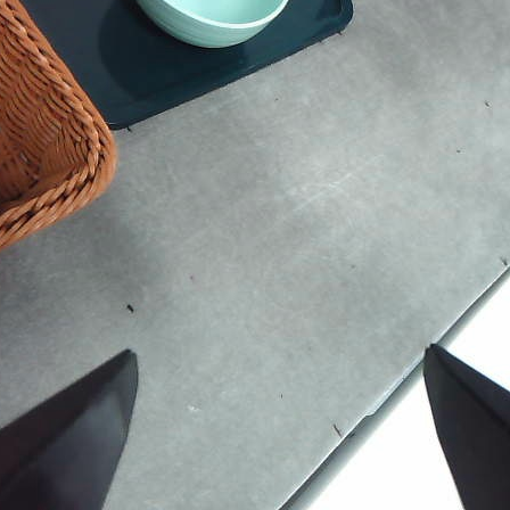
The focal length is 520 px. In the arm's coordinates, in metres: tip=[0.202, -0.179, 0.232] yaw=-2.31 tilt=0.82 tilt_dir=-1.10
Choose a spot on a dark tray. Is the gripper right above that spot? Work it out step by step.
Dark tray: pixel (136, 72)
Where the gripper would land: (159, 420)
Gap right in the image ≈ -0.040 m
Gap up in the image ≈ 0.228 m
Image right, in the arm's axes = (cos(yaw), sin(yaw)) = (cos(-2.31), sin(-2.31)) = (-0.674, -0.739)
Image up, in the arm's axes = (-sin(yaw), cos(yaw)) = (0.739, -0.674)
Move = gap right · image right + gap up · image up = -0.040 · (-0.674, -0.739) + 0.228 · (0.739, -0.674) = (0.195, -0.124) m
Goal = tip + move = (0.202, -0.179) + (0.195, -0.124) = (0.397, -0.303) m
Length of the move = √(0.195² + (-0.124)²) = 0.231 m
Lined up (within 0.02 m)? 0.231 ≥ 0.02, so no
